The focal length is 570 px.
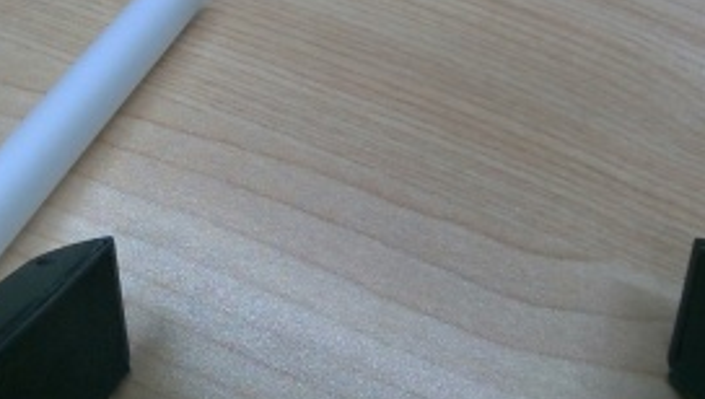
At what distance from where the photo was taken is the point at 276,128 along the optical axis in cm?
12.0

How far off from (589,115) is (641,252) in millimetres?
32

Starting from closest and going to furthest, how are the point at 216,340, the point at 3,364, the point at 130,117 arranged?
1. the point at 3,364
2. the point at 216,340
3. the point at 130,117

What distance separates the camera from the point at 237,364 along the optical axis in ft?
0.318

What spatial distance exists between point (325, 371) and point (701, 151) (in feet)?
0.290

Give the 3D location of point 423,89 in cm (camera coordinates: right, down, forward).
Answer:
(1.6, -2.4, 12.5)

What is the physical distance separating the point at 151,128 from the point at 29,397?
2.83 inches

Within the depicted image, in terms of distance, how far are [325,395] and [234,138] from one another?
56mm

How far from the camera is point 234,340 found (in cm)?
9.9

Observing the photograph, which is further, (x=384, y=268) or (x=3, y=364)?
(x=384, y=268)

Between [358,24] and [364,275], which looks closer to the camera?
[364,275]

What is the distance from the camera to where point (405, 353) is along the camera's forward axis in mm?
98

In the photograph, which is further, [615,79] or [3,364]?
[615,79]

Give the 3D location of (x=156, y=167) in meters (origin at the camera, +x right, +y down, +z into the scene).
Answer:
(-0.040, -0.007, 0.116)

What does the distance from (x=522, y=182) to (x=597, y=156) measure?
0.68 inches

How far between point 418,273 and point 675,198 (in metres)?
0.054

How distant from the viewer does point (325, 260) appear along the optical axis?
0.348 ft

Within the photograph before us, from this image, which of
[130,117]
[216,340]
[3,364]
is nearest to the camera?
[3,364]

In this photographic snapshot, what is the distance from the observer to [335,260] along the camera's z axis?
0.106 meters

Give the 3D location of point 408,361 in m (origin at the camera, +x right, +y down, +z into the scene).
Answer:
(0.010, 0.028, 0.097)

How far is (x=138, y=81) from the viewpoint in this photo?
123 mm

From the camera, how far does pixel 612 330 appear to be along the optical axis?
99mm

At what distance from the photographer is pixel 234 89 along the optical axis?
12.5 centimetres
